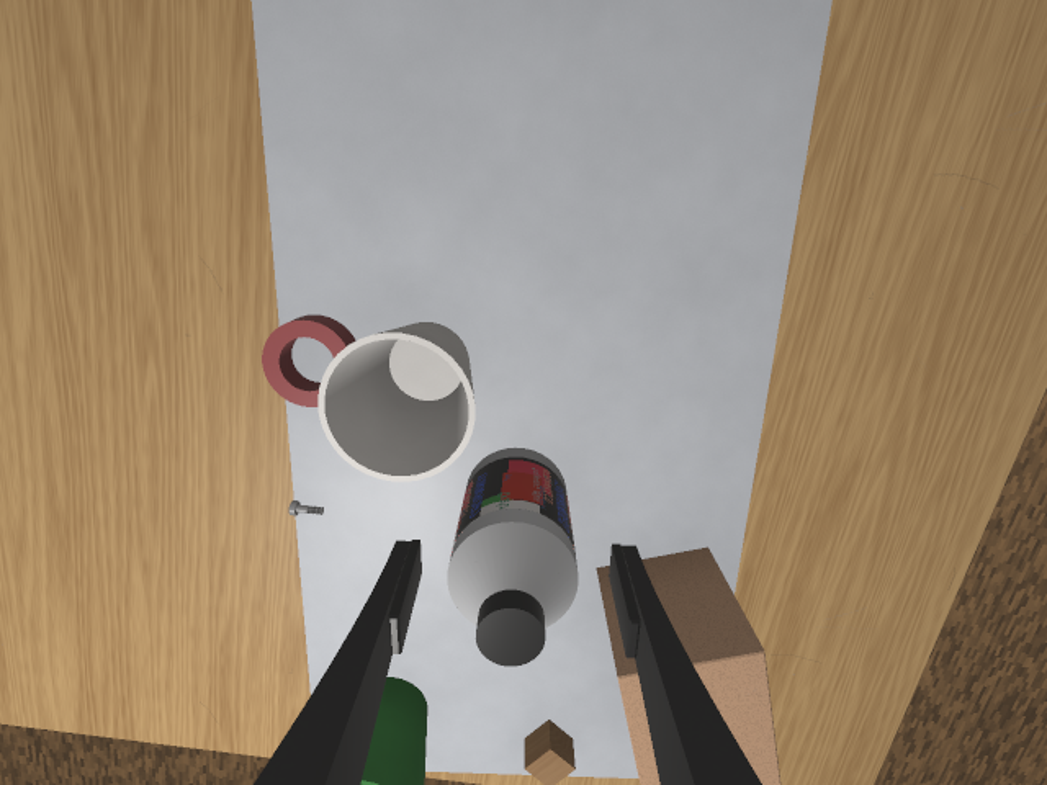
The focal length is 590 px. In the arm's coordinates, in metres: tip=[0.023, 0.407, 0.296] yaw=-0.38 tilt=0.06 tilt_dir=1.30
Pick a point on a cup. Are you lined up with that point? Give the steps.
Cup: at (399, 403)
Going straight down, the gripper lands at: (522, 347)
Offset right in the picture ~ -0.071 m
Offset up in the picture ~ -0.030 m
Picture right, in the arm's axes = (cos(yaw), sin(yaw)) = (cos(-0.38), sin(-0.38)) = (0.929, -0.371)
Picture up, in the arm's axes = (-sin(yaw), cos(yaw)) = (0.371, 0.929)
Move = offset right * picture right + offset up * picture up = -0.071 * (0.929, -0.371) + (-0.030) * (0.371, 0.929) = (-0.077, -0.002) m
Goal = tip + move = (0.023, 0.407) + (-0.077, -0.002) = (-0.054, 0.405) m
Length of the move = sqrt((-0.077)**2 + (-0.002)**2) = 0.077 m
Lined up (within 0.02 m)? 0.077 >= 0.02, so no
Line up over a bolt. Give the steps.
Bolt: at (303, 509)
Going straight down, the gripper lands at: (522, 347)
Offset right in the picture ~ -0.138 m
Offset up in the picture ~ -0.108 m
Picture right, in the arm's axes = (cos(yaw), sin(yaw)) = (cos(-0.38), sin(-0.38)) = (0.929, -0.371)
Picture up, in the arm's axes = (-sin(yaw), cos(yaw)) = (0.371, 0.929)
Move = offset right * picture right + offset up * picture up = -0.138 * (0.929, -0.371) + (-0.108) * (0.371, 0.929) = (-0.168, -0.049) m
Goal = tip + move = (0.023, 0.407) + (-0.168, -0.049) = (-0.145, 0.358) m
Length of the move = sqrt((-0.168)**2 + (-0.049)**2) = 0.175 m
Lined up before moving (within 0.02 m)? 0.175 >= 0.02, so no
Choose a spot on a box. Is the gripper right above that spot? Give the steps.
Box: at (712, 653)
Going straight down, the gripper lands at: (522, 347)
Offset right in the picture ~ 0.102 m
Offset up in the picture ~ -0.138 m
Picture right, in the arm's axes = (cos(yaw), sin(yaw)) = (cos(-0.38), sin(-0.38)) = (0.929, -0.371)
Picture up, in the arm's axes = (-sin(yaw), cos(yaw)) = (0.371, 0.929)
Move = offset right * picture right + offset up * picture up = 0.102 * (0.929, -0.371) + (-0.138) * (0.371, 0.929) = (0.044, -0.166) m
Goal = tip + move = (0.023, 0.407) + (0.044, -0.166) = (0.067, 0.241) m
Length of the move = sqrt(0.044**2 + (-0.166)**2) = 0.172 m
Lined up (within 0.02 m)? 0.172 >= 0.02, so no
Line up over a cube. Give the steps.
Cube: at (548, 754)
Going straight down, the gripper lands at: (522, 347)
Offset right in the picture ~ 0.025 m
Offset up in the picture ~ -0.285 m
Picture right, in the arm's axes = (cos(yaw), sin(yaw)) = (cos(-0.38), sin(-0.38)) = (0.929, -0.371)
Picture up, in the arm's axes = (-sin(yaw), cos(yaw)) = (0.371, 0.929)
Move = offset right * picture right + offset up * picture up = 0.025 * (0.929, -0.371) + (-0.285) * (0.371, 0.929) = (-0.083, -0.274) m
Goal = tip + move = (0.023, 0.407) + (-0.083, -0.274) = (-0.060, 0.133) m
Length of the move = sqrt((-0.083)**2 + (-0.274)**2) = 0.286 m
Lined up before moving (within 0.02 m)? 0.286 >= 0.02, so no
